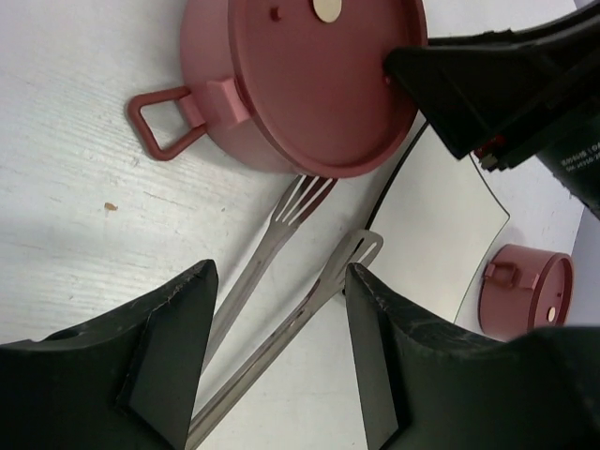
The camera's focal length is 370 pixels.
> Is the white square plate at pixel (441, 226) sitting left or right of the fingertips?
That's right.
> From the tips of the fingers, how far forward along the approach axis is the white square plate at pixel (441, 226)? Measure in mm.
Roughly 181 mm.
